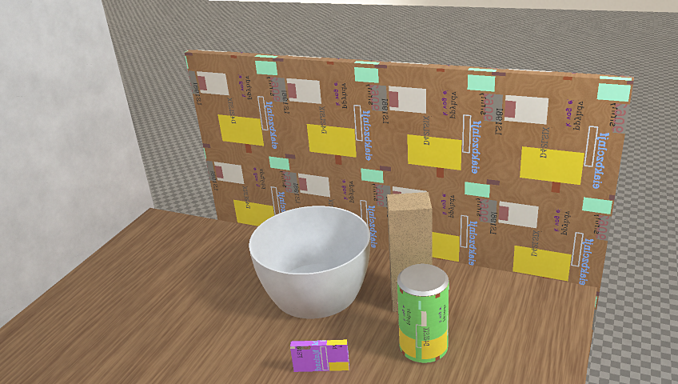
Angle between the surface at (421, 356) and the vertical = 0°
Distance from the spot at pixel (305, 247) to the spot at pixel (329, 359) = 25.4 centimeters
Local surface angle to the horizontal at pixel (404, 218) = 90°
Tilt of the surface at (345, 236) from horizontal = 78°
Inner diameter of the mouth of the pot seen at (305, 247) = 17.7 centimeters
